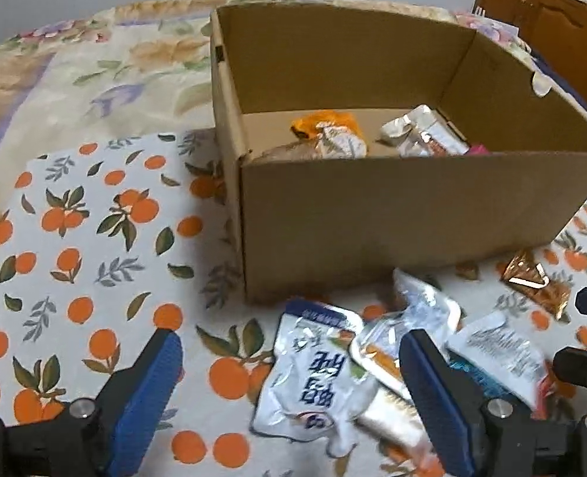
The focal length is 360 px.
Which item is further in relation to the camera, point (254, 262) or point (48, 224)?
point (48, 224)

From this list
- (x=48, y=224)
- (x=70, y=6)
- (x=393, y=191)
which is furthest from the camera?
(x=70, y=6)

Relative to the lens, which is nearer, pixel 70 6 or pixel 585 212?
pixel 585 212

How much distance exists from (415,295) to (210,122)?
315 mm

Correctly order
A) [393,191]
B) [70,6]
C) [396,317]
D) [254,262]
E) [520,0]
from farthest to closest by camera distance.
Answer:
[520,0] > [70,6] > [396,317] > [254,262] > [393,191]

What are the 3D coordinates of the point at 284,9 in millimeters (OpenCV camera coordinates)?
(-8, -218, 294)

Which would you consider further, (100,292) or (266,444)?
(100,292)

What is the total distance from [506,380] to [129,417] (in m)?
0.212

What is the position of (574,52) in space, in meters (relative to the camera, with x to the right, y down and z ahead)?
(1.188, -0.790, 1.026)

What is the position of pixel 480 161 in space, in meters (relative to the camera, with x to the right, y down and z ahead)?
(0.096, -0.040, 0.165)

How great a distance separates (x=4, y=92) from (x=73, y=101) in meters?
0.141

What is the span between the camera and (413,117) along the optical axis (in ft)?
1.204

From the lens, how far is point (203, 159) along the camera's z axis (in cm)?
32.7

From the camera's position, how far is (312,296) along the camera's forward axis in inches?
9.63

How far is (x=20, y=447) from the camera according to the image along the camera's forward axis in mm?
53

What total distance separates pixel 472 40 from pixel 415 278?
0.307 meters

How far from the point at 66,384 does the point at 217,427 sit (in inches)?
4.06

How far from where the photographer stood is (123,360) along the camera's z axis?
0.201 metres

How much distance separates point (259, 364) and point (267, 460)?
2.35 inches

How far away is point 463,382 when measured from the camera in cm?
8.3

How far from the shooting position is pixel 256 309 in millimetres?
236

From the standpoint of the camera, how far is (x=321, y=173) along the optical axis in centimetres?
15.1

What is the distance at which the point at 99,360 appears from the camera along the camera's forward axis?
7.84 inches
